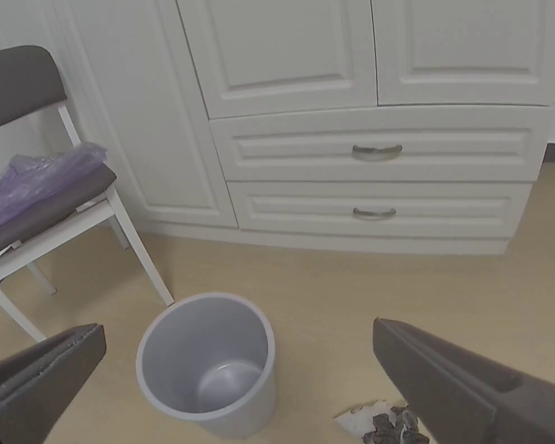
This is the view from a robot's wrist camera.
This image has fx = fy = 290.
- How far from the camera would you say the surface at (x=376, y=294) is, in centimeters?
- Approximately 76 cm.
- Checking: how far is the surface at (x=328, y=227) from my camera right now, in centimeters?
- The camera is 83 cm from the surface at (x=328, y=227).
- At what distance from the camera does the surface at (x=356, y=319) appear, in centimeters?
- Roughly 71 cm from the viewpoint.
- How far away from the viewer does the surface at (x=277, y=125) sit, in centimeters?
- Somewhere near 65 cm.
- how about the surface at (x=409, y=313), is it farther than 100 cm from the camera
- no
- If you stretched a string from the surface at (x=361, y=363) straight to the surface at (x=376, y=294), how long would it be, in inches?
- Close to 8 in.
